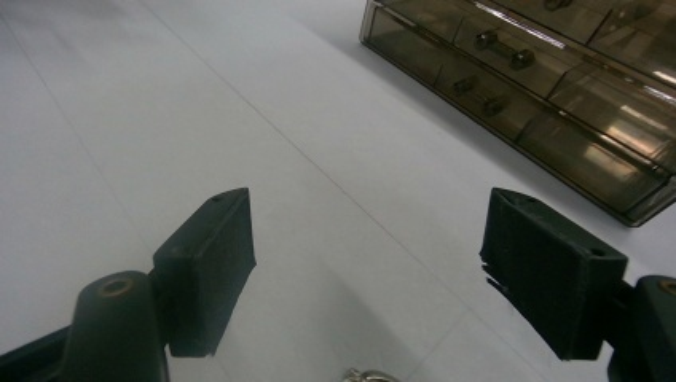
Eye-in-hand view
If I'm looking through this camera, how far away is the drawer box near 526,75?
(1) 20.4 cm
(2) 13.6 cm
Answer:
1
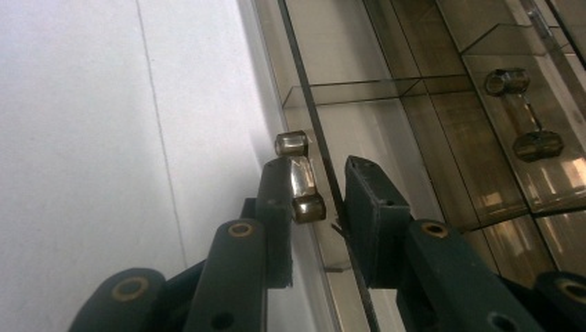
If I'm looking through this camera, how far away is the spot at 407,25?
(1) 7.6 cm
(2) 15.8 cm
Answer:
2
